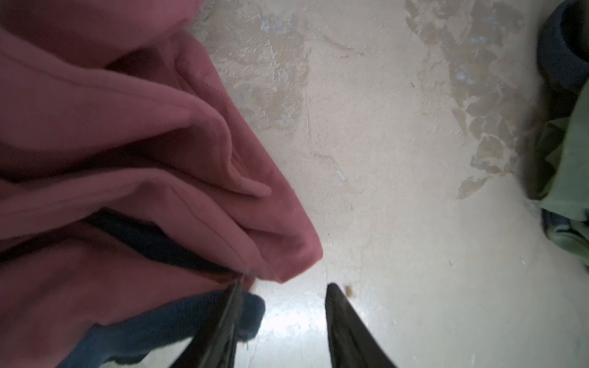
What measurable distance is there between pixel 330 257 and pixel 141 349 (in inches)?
4.52

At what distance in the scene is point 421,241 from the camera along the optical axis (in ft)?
0.545

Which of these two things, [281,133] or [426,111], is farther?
[426,111]

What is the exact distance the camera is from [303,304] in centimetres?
14.7

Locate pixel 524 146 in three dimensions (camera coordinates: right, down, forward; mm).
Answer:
(220, -27, 188)

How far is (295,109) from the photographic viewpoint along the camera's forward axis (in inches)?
5.84

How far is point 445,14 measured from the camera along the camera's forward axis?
174 millimetres

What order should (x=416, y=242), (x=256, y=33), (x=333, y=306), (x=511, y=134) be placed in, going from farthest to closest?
(x=511, y=134), (x=416, y=242), (x=256, y=33), (x=333, y=306)

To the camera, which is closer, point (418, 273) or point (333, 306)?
point (333, 306)

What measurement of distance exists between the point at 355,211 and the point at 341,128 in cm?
5.9

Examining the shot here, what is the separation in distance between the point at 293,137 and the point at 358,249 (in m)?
0.092

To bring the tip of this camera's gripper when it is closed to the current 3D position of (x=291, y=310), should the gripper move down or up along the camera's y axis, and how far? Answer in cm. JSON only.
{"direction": "down", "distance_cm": 3.7}

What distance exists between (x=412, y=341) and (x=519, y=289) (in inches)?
4.48

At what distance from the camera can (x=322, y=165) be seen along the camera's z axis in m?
0.151

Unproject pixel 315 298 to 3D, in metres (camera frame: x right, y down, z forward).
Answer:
(0.023, 0.082, 0.149)

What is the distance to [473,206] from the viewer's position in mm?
176

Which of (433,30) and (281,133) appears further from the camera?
(433,30)

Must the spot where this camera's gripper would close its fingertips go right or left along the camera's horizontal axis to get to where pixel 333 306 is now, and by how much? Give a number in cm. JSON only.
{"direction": "right", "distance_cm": 2.0}

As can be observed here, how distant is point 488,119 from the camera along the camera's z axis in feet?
0.593

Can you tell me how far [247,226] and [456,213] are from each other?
0.577 ft

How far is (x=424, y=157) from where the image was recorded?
16.8cm

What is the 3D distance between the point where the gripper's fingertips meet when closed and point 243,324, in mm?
25

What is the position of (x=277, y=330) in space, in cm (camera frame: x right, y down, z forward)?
(-0.4, 9.9, 14.4)

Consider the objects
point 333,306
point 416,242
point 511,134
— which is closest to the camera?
point 333,306

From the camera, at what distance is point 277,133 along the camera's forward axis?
14.6 cm

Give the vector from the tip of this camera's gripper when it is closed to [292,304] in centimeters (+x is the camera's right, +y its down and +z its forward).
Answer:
(0.7, 3.3, 5.2)

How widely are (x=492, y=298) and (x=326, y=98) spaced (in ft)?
0.707
